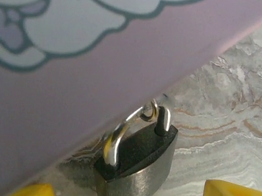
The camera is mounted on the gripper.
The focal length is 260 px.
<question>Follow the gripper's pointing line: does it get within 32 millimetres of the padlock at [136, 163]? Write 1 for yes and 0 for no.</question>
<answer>1</answer>
